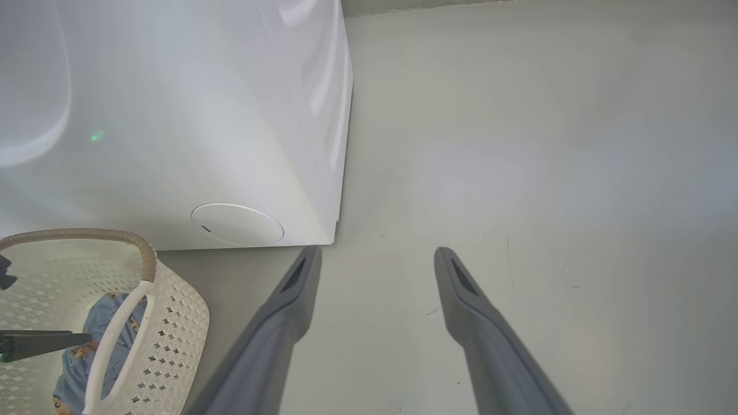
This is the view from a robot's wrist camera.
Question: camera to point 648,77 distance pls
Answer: Around 52.9 cm.

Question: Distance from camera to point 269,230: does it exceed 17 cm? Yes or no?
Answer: Yes.

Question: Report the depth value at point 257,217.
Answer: Around 33.9 cm.

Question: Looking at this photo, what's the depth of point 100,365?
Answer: Around 20.0 cm.

